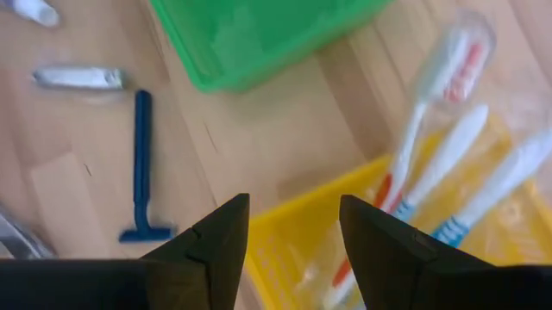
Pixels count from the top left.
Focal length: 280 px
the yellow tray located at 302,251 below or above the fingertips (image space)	below
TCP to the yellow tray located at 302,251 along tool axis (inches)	2.3
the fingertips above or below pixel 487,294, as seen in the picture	above
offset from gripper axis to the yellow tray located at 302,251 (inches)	right 0.3 / down 2.8
